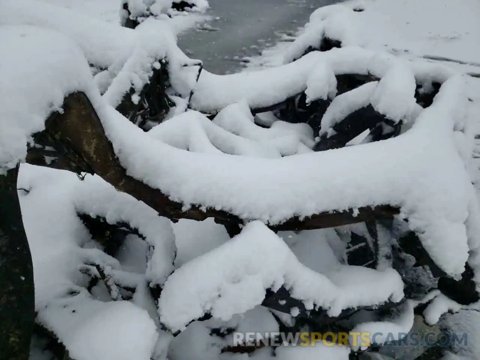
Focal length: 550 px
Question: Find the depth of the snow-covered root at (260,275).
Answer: Looking through the camera, the snow-covered root at (260,275) is about 1507 mm away.

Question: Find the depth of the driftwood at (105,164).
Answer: Looking through the camera, the driftwood at (105,164) is about 1441 mm away.

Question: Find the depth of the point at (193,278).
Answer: Looking through the camera, the point at (193,278) is about 1525 mm away.

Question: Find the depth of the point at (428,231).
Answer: Looking through the camera, the point at (428,231) is about 1700 mm away.

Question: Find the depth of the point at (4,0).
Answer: Looking through the camera, the point at (4,0) is about 2007 mm away.

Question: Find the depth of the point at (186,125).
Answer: Looking through the camera, the point at (186,125) is about 2052 mm away.

